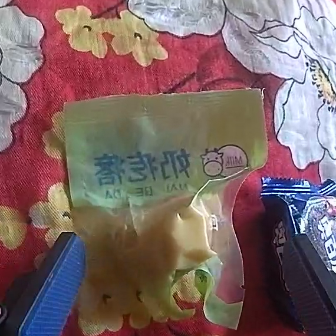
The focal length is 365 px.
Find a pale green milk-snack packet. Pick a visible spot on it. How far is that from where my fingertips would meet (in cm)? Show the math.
Where the fingertips would meet: pixel (187, 239), depth ~ 13.1 cm
Pale green milk-snack packet: pixel (162, 189), depth ~ 14.0 cm
Forward = object depth - fingertip depth = 14.0 - 13.1 = 0.9 cm
Right of the fingertips ~ -0.9 cm
Down from the fingertips ~ -1.7 cm
Total distance = sqrt(forward**2 + right**2 + down**2) = sqrt(0.9**2 + (-0.9)**2 + (-1.7)**2) = 2.1 cm
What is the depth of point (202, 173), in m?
0.144
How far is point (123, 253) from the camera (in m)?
0.124
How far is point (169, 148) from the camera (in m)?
0.142
